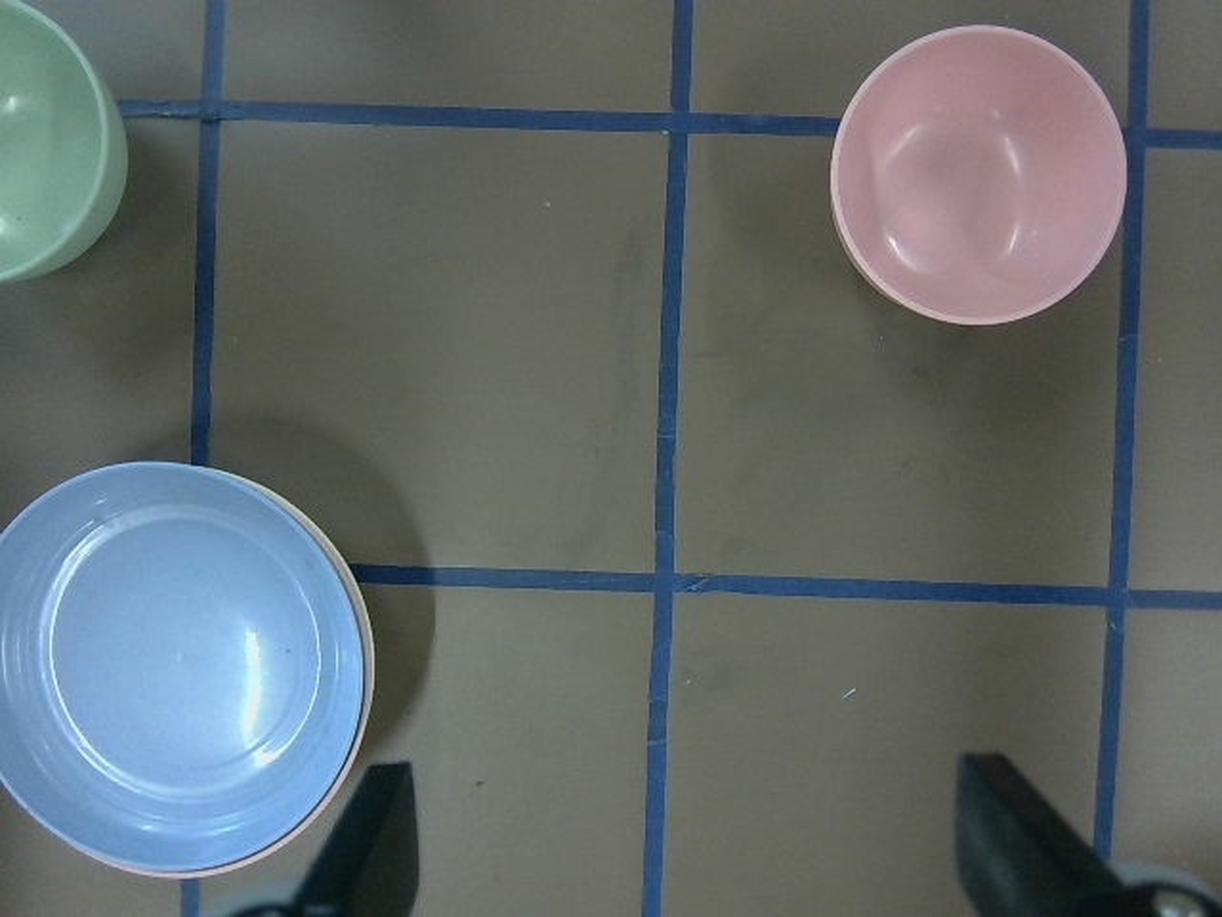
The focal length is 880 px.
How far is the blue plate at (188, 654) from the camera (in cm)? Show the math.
True span ≈ 20.5 cm
Edges: (186, 467), (186, 874)
Span in the image = 874 - 467 = 407 px
Depth = focal length × true span / span in the image = 880 × 20.5 / 407 = 44.3 cm
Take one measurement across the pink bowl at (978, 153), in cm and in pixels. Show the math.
True span ≈ 13.4 cm
Edges: (831, 174), (1125, 174)
Span in the image = 1125 - 831 = 294 px
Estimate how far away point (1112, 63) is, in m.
0.46
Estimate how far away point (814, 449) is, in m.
0.46
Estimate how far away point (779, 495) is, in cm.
46.4
